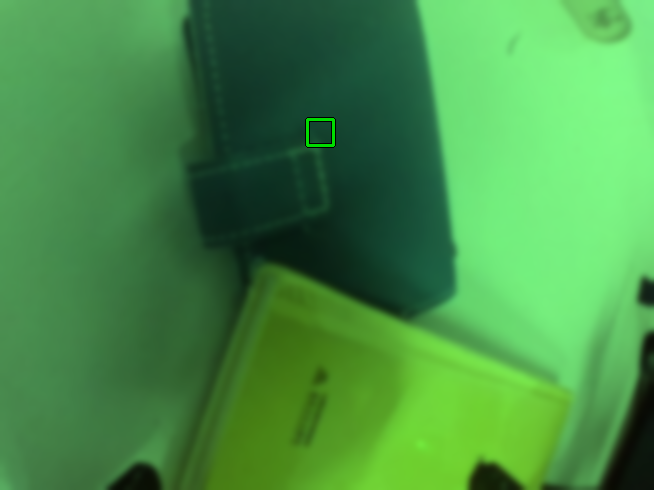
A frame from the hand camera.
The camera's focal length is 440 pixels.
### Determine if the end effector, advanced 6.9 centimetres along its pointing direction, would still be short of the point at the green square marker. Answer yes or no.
No

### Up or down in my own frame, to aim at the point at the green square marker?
In the gripper's camera frame, the direction toward the point at the green square marker is up.

